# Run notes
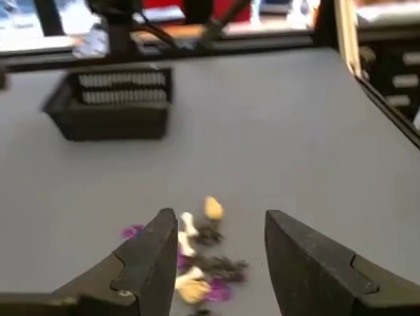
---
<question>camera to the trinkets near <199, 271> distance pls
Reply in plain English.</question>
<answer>The estimated depth of the trinkets near <199, 271> from the camera is 268 mm.</answer>
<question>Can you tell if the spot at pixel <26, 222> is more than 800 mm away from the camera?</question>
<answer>no</answer>
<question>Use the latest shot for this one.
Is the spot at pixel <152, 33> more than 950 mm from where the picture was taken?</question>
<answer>no</answer>
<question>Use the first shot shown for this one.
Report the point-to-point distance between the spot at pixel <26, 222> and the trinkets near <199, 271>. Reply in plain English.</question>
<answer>Taking depth into account, the spot at pixel <26, 222> and the trinkets near <199, 271> are 176 mm apart.</answer>
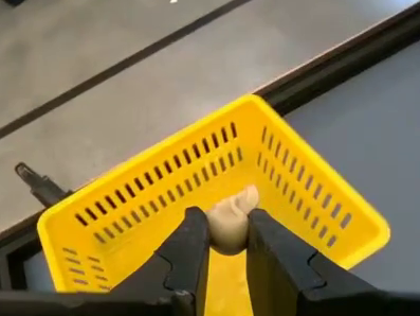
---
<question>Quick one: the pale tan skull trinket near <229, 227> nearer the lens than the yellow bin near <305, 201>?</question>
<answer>yes</answer>
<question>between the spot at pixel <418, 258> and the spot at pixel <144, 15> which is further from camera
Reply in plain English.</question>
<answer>Between the spot at pixel <418, 258> and the spot at pixel <144, 15>, the more distant from the lens is the spot at pixel <144, 15>.</answer>
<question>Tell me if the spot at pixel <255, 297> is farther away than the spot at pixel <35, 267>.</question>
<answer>no</answer>
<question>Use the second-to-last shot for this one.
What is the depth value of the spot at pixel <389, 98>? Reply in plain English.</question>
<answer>From where the picture was taken, the spot at pixel <389, 98> is about 693 mm away.</answer>
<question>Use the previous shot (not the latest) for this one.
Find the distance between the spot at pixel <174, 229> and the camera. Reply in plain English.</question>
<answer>From the lens, the spot at pixel <174, 229> is about 89 mm away.</answer>
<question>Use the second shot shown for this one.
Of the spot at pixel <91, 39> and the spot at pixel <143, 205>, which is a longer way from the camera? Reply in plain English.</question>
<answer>Between the spot at pixel <143, 205> and the spot at pixel <91, 39>, the one that lies farther from the camera is the spot at pixel <91, 39>.</answer>
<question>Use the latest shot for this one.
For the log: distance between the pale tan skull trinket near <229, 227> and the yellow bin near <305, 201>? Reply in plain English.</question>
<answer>The segment joining the pale tan skull trinket near <229, 227> and the yellow bin near <305, 201> has a length of 118 mm.</answer>
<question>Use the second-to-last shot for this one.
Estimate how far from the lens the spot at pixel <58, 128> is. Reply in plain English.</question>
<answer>The picture puts the spot at pixel <58, 128> at a depth of 396 mm.</answer>
